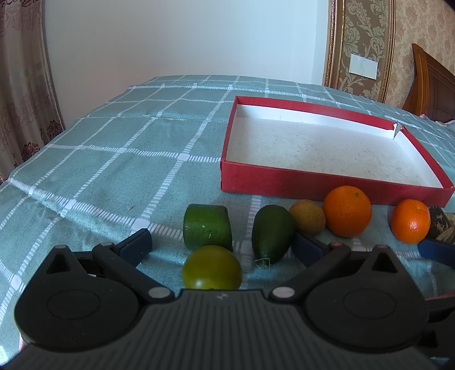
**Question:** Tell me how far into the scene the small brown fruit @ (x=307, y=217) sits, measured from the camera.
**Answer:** 0.146 m

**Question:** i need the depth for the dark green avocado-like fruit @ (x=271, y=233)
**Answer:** 0.131 m

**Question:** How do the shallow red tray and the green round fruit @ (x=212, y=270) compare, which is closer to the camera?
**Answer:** the green round fruit

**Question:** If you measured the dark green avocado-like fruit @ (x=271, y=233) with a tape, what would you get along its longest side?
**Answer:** 0.042 m

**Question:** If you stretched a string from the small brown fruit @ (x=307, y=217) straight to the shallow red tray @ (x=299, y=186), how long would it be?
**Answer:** 0.034 m

